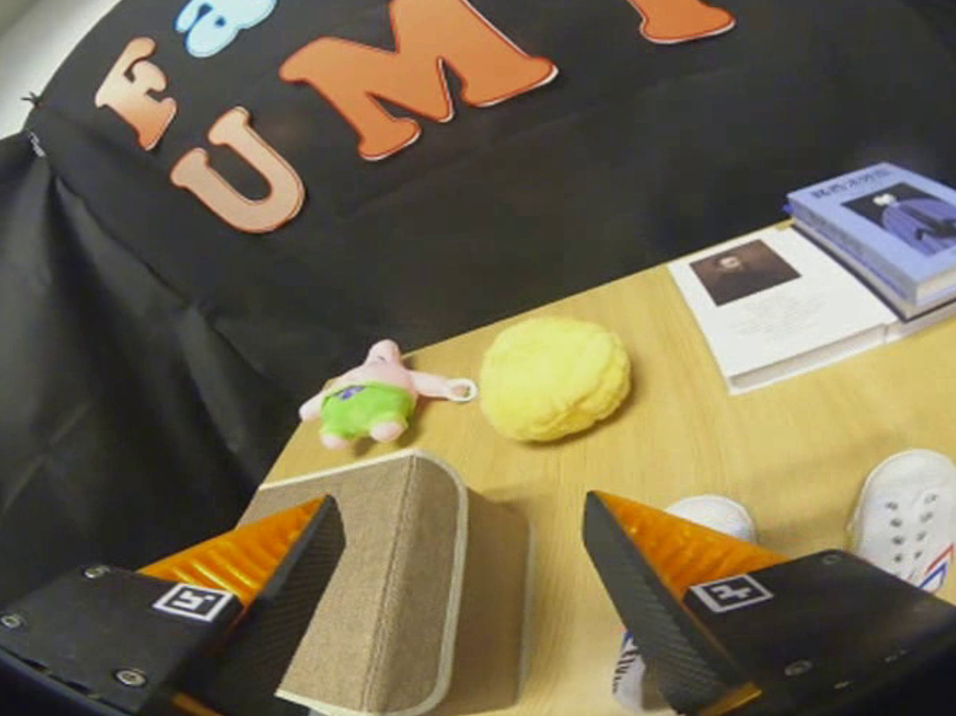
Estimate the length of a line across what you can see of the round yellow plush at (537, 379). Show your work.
True size ≈ 14.7 cm
Edges: (480, 379), (629, 379)
Size in the image = 629 - 480 = 149 px
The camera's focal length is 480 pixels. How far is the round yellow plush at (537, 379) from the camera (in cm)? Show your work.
Depth = focal length · true size / size in the image = 480 · 14.7 / 149 = 47.4 cm
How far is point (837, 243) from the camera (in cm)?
39.7
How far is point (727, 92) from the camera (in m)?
0.553
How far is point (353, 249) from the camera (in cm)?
88.3
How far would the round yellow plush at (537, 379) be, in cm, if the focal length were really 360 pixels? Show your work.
Depth = focal length · true size / size in the image = 360 · 14.7 / 149 = 35.5 cm
